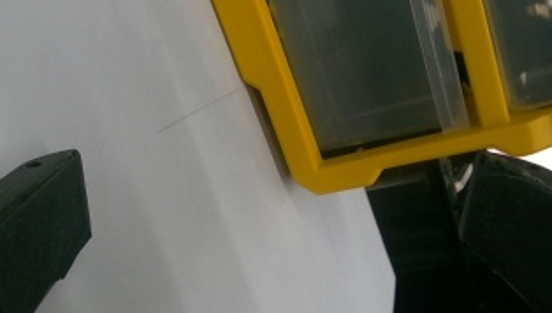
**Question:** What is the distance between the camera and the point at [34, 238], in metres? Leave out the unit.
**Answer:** 0.063

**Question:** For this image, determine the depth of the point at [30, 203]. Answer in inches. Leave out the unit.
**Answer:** 2.4

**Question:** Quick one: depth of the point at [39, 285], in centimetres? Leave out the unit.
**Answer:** 6.6

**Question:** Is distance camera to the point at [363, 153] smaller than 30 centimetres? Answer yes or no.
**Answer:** yes

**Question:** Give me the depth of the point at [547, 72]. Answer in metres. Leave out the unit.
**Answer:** 0.184

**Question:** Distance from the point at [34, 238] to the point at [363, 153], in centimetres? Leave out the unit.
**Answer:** 17.7

